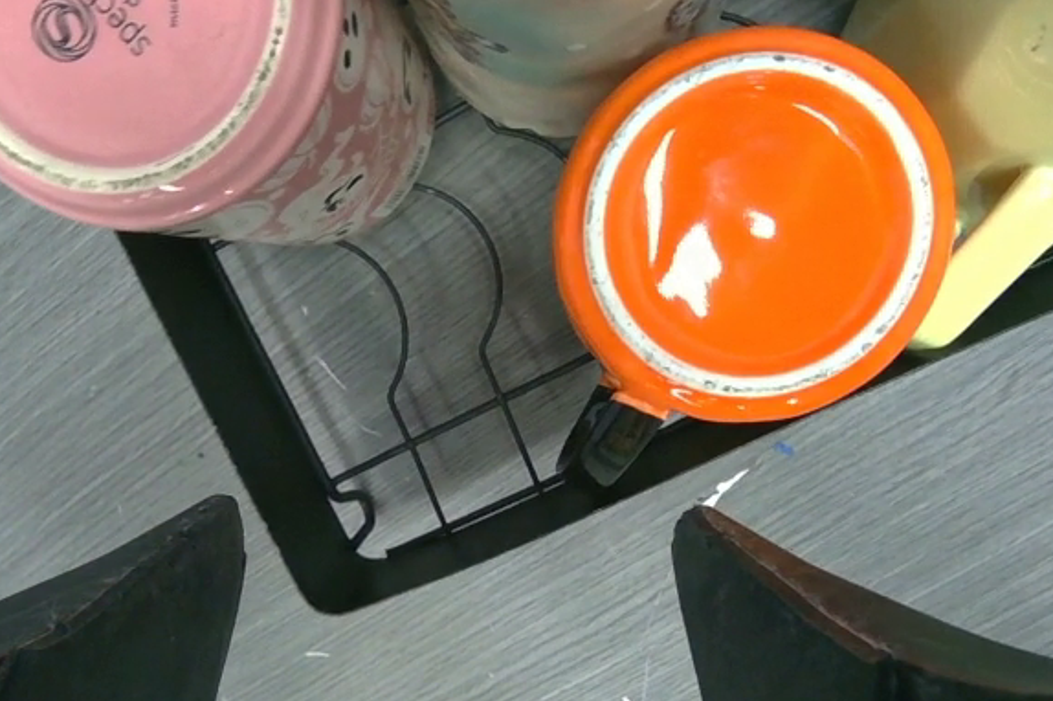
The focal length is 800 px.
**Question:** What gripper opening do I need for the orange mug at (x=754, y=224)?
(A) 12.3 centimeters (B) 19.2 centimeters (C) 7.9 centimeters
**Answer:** (C)

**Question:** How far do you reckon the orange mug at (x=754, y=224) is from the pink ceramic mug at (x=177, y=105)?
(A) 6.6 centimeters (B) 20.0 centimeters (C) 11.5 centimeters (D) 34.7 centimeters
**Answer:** (C)

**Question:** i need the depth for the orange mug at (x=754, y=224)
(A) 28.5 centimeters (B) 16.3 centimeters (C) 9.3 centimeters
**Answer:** (B)

